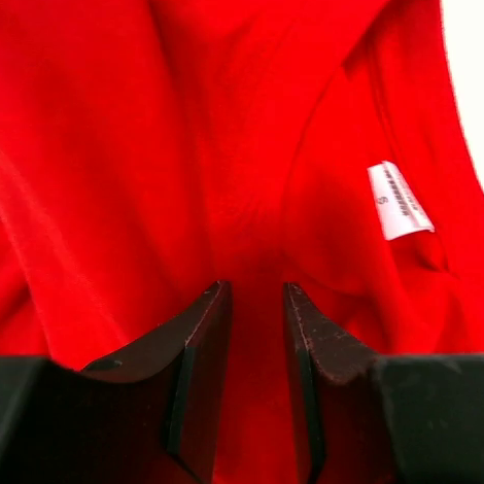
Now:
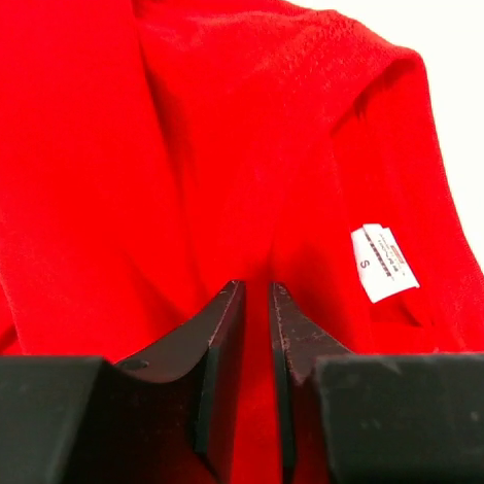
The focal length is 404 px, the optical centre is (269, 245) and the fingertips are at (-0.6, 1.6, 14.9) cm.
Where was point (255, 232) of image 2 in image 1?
[267, 177]
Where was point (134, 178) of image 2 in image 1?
[141, 125]
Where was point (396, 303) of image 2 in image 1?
[411, 244]
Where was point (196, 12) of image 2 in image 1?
out of view
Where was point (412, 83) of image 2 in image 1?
[424, 8]
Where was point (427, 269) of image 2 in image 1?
[441, 213]
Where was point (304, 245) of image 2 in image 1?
[319, 185]
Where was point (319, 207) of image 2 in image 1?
[333, 149]
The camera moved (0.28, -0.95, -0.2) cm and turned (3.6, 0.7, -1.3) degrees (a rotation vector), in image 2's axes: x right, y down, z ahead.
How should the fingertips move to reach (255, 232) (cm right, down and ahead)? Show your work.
Same point in image 1: (267, 177)
Lens distortion: small
Without the rotation = (267, 177) rotated by (-3.6, -0.7, 1.3) degrees = (263, 203)
Parallax in y = 203 - 232 = -29 px
Pixels from centre = 203 - 245 = -42 px
Depth = (focal length * move down - pixels from centre * move ahead) / parallax = (404 * (-0.95) - (-42) * (-0.2)) / (-29) = (-383.8 - 8.4) / (-29) = -392.2 / (-29) = 13.5 cm
Right of the camera = (x - centre x) * depth / focal length = (255 - 269) * 13.5 / 404 = -0.5 cm
Down from the camera = (y - centre y) * depth / focal length = (232 - 245) * 13.5 / 404 = -0.4 cm
Offset = (right, down, depth) - fingertips = (-0.5, -0.4, 13.5) - (-0.6, 1.6, 14.9) = (0.1, -2.0, -1.4) cm
Between the fingers? no
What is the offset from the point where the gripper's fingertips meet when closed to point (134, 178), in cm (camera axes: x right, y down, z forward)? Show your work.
Same point in image 1: (141, 125)
Lens distortion: small
Without the rotation = (141, 125) rotated by (-3.6, -0.7, 1.3) degrees = (140, 149)
Parallax in y = 149 - 178 = -29 px
Pixels from centre = 149 - 245 = -96 px
Depth = (focal length * move down - pixels from centre * move ahead) / parallax = (404 * (-0.95) - (-96) * (-0.2)) / (-29) = (-383.8 - 19.2) / (-29) = -403 / (-29) = 13.9 cm
Right of the camera = (x - centre x) * depth / focal length = (134 - 269) * 13.9 / 404 = -4.6 cm
Down from the camera = (y - centre y) * depth / focal length = (178 - 245) * 13.9 / 404 = -2.3 cm
Offset = (right, down, depth) - fingertips = (-4.6, -2.3, 13.9) - (-0.6, 1.6, 14.9) = (-4.0, -3.9, -1.0) cm
Between the fingers? no
